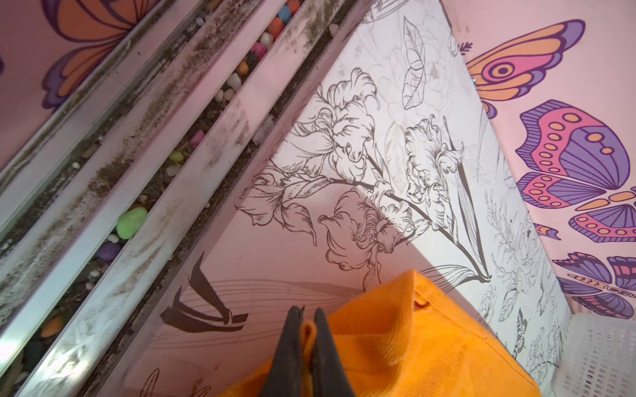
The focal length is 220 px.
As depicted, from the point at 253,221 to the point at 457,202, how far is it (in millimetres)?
221

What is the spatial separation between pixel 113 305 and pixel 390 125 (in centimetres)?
20.5

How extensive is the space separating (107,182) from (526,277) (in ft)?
1.795

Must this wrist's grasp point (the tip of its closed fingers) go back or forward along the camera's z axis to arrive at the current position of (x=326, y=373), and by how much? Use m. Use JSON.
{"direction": "back", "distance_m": 0.034}

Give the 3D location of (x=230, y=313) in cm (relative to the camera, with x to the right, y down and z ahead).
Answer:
(-4.3, 6.2, 12.5)

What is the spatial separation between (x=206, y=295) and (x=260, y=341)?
4.6 centimetres

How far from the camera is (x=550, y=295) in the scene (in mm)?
446

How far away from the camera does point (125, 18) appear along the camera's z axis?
118 mm

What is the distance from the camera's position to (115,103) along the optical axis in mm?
131

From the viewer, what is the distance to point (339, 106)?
0.493 ft

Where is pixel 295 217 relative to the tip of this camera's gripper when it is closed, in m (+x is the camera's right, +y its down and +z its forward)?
(-0.008, -0.037, 0.046)

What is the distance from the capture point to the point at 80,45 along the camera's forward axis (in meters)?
0.102

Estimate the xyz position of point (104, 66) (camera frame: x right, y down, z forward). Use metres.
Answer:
(-0.114, -0.068, 0.126)

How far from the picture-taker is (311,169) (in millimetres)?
144

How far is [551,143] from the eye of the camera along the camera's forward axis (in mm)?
281

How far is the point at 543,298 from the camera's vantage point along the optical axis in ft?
1.396

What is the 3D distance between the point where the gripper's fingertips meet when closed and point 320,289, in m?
0.062

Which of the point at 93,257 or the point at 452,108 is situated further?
the point at 452,108

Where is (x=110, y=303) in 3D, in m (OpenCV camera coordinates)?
(-0.099, 0.051, 0.112)

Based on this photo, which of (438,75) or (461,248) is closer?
(438,75)

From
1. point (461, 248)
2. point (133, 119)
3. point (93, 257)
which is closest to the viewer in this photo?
point (93, 257)

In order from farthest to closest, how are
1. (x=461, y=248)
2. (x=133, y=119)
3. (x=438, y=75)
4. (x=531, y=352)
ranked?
1. (x=531, y=352)
2. (x=461, y=248)
3. (x=438, y=75)
4. (x=133, y=119)

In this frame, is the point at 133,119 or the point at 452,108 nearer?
the point at 133,119

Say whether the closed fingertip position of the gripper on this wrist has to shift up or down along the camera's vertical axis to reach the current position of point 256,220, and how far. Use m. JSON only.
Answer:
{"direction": "up", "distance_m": 0.036}

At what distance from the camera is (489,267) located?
293 millimetres

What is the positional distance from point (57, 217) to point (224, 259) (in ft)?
0.308

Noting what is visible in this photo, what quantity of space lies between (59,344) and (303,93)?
0.585 ft
